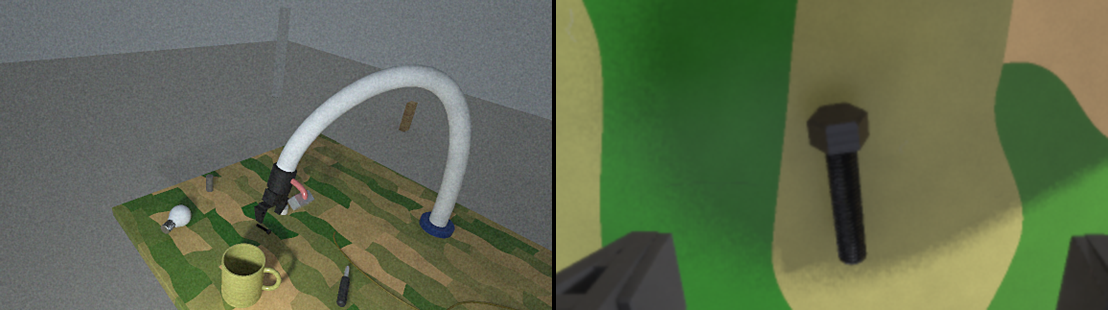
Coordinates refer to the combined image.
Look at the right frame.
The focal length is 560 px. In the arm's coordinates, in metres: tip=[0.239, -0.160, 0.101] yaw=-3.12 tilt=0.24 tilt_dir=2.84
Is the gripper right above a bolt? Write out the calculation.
Bolt: at (841, 142)
Where the gripper would land: (835, 161)
Gap right in the image ~ 0.000 m
Gap up in the image ~ 0.007 m
Image right, in the arm's axes = (cos(yaw), sin(yaw)) = (cos(-3.12), sin(-3.12)) = (-1.000, -0.022)
Image up, in the arm's axes = (-sin(yaw), cos(yaw)) = (0.022, -1.000)
Move = gap right * image right + gap up * image up = 0.000 * (-1.000, -0.022) + 0.007 * (0.022, -1.000) = (0.000, -0.007) m
Target = tip + move = (0.239, -0.160) + (0.000, -0.007) = (0.239, -0.167) m
Length of the move = sqrt(0.000**2 + (-0.007)**2) = 0.007 m
Lined up (within 0.02 m)? 0.007 < 0.02, so yes
